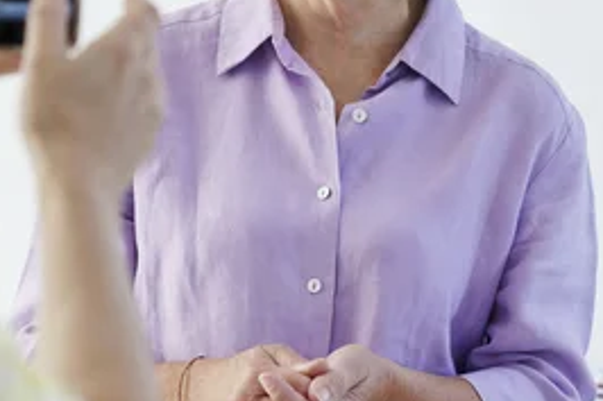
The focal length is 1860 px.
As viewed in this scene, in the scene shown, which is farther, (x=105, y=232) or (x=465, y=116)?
(x=465, y=116)

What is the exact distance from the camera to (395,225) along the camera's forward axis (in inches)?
71.4

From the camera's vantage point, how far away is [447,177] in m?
1.85

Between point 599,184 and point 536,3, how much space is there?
1.34 ft

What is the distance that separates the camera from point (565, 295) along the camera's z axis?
6.18ft

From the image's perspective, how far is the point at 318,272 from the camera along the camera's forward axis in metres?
1.81

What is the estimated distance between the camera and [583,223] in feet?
6.31

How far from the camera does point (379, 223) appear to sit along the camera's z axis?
1.82 metres

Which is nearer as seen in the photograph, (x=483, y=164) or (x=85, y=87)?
(x=85, y=87)

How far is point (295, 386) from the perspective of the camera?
5.47 feet

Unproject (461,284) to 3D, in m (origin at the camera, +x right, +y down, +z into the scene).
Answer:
(0.16, 0.08, 1.84)

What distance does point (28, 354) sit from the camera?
1.72 metres

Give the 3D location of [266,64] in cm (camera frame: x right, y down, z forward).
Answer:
(-4, -14, 191)

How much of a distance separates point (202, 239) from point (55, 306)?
0.87 meters

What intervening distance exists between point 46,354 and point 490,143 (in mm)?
996

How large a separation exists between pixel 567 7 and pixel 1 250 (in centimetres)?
132

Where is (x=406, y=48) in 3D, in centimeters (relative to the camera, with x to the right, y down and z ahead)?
(11, -16, 190)

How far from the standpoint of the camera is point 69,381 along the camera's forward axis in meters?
0.93

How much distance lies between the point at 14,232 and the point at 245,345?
7.40ft

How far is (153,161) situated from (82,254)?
3.01 feet
